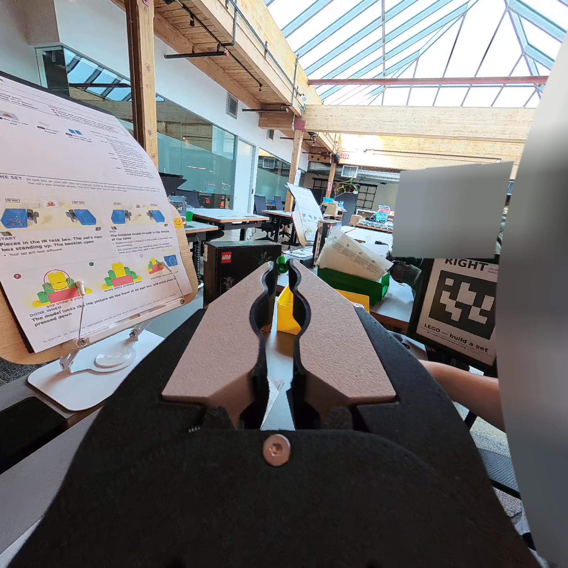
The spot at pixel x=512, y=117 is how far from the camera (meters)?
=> The depth is 4.549 meters.
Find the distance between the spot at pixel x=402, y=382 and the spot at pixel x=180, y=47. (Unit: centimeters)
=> Approximately 602.2 centimeters.
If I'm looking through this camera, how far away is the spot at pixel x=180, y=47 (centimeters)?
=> Roughly 409.7 centimeters.
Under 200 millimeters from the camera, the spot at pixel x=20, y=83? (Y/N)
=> N
